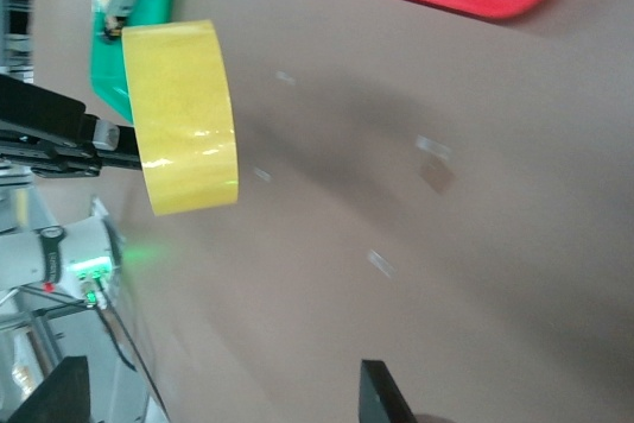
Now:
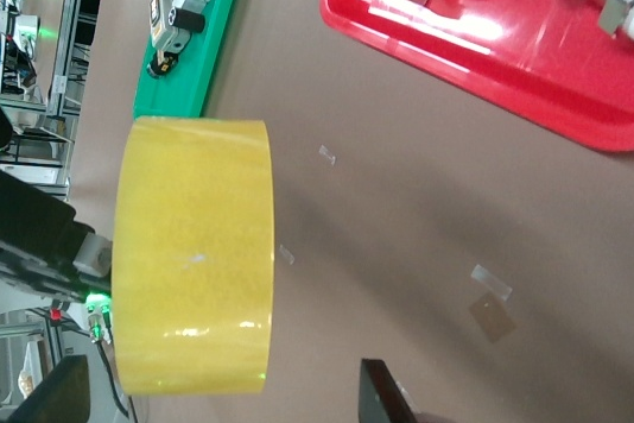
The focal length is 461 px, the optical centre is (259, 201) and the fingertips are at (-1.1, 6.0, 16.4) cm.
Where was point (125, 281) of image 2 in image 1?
[144, 137]
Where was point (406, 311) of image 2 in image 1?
[370, 192]
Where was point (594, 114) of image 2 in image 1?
out of view
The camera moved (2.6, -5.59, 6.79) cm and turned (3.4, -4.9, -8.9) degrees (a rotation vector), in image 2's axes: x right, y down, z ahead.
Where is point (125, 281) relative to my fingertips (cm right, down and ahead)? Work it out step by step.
Match in image 1: (144, 137)
Lens distortion: small
Corrected for the turn = (144, 137) rotated by (-3.4, 4.9, 8.9) degrees = (194, 152)
Shift in y = 152 − 281 = -129 px
Pixels from centre = 152 − 201 = -49 px
Depth = (focal length × move down − pixels from centre × move ahead) ÷ shift = (461 × (-5.59) − (-49) × 6.79) ÷ (-129) = (-2576.99 − (-332.71)) ÷ (-129) = -2244.28 ÷ (-129) = 17.4 cm
Right of the camera = (x − centre x) × depth ÷ focal length = (125 − 259) × 17.4 ÷ 461 = -5.1 cm
Down from the camera = (y − centre y) × depth ÷ focal length = (281 − 201) × 17.4 ÷ 461 = 3.0 cm
From the fingertips = (right, down, depth) − fingertips = (-5.1, 3.0, 17.4) − (-1.1, 6.0, 16.4) = (-4.0, -3.0, 1.0) cm
If I closed now, would that point be between the fingertips? no
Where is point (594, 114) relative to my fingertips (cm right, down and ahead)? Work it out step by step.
Match in image 1: out of view, so can't triangulate
Depth ≈ 26.1 cm
Right of the camera ≈ 19.2 cm
Down from the camera ≈ -5.0 cm
From the fingertips = (right, down, depth) − fingertips = (19.2, -5.0, 26.1) − (-1.1, 6.0, 16.4) = (20.3, -11.0, 9.7) cm
If I closed now, would that point be between the fingertips? no
